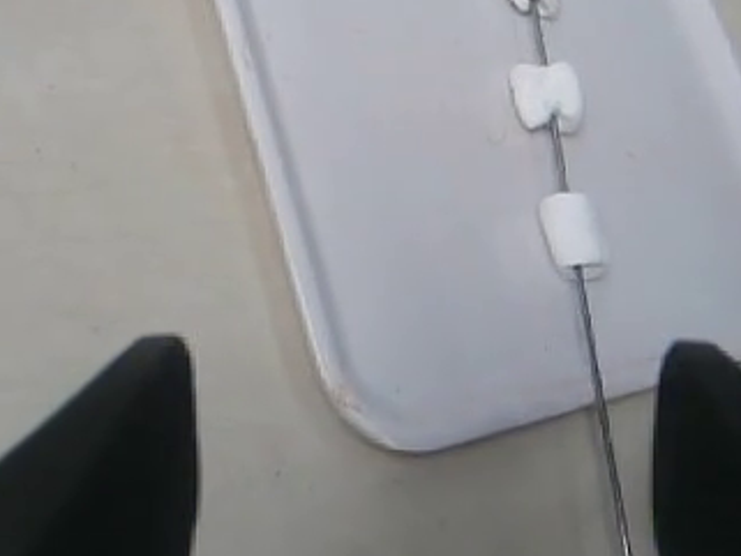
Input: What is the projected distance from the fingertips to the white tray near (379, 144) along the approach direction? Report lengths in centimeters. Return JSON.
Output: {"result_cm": 23.6}
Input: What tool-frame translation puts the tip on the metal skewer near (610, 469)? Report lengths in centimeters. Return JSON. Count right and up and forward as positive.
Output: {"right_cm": 5.9, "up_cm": -16.0, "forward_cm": 19.8}
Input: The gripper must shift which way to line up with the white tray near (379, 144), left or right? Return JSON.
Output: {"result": "left"}
